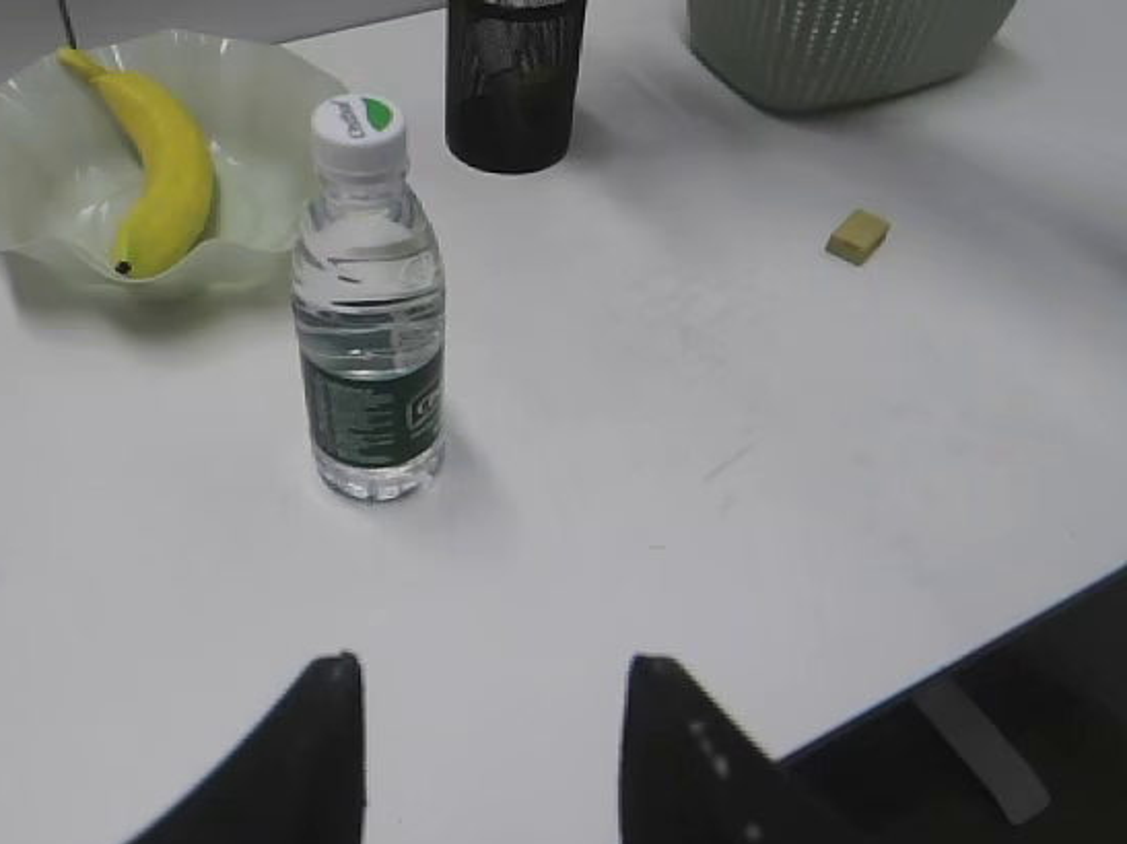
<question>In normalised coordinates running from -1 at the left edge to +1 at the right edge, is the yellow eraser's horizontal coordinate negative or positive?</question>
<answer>positive</answer>
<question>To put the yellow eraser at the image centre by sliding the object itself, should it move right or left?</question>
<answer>left</answer>
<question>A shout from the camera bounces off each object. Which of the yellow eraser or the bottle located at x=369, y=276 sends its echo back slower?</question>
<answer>the yellow eraser</answer>
